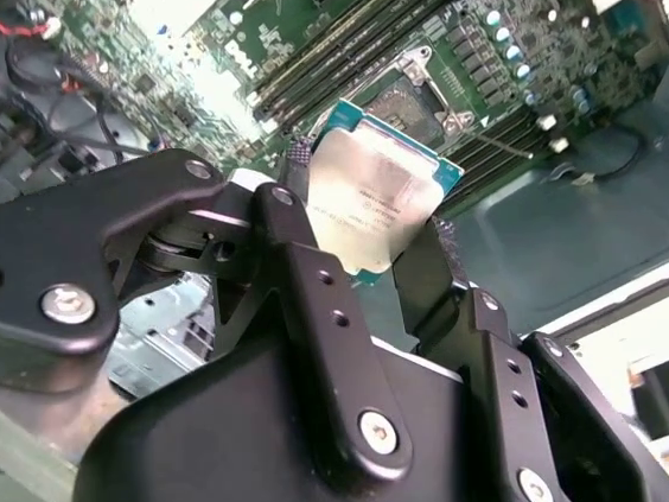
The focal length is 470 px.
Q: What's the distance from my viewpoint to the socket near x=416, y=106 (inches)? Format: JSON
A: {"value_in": 12.7}
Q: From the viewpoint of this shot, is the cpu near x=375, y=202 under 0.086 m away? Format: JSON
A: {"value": false}
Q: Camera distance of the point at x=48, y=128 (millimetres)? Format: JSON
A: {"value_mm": 288}
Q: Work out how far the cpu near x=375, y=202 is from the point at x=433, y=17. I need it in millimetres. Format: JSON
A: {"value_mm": 203}
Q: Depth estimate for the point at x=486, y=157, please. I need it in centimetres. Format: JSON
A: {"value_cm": 34.5}
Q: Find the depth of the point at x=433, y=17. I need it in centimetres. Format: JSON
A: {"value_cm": 29.2}
